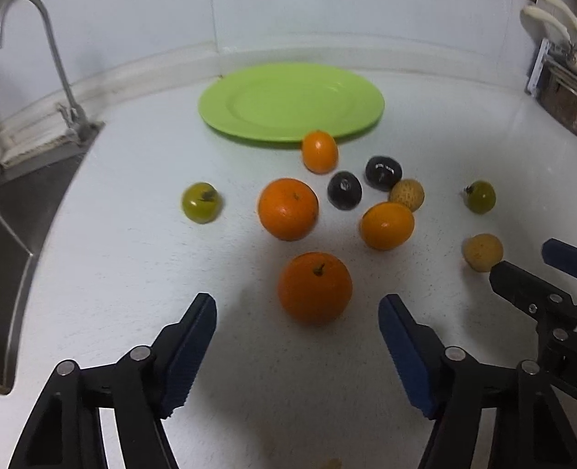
What depth does the camera see pixel 477,135 at, in centimetres?
28.5 centimeters

How far into the scene is pixel 119,141, counting from the camera, in centimetres?
28.6 centimeters

How distant is pixel 357,153 from pixel 158,47, in centimetres?
34.7 centimeters

Distance of pixel 158,47 from camera < 50 centimeters? Return a boolean.
true

distance from camera to pixel 259,240, in centimetres?
19.2 centimeters

What depth does the camera see pixel 294,236 at, in centimetres?
17.8 centimeters

